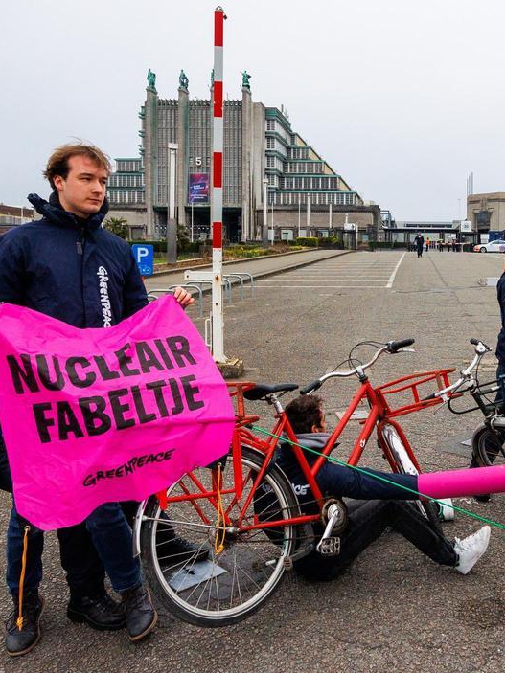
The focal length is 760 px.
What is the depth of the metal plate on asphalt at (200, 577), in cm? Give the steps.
Opposite edges: (170, 585), (221, 566)
Physical size ≈ 27.7 cm
Apparent size = √((221 - 170)² + (585 - 566)²) = 54 px
Distance from the camera = focal length × physical size / apparent size = 760 × 27.7 / 54 = 389.9 cm
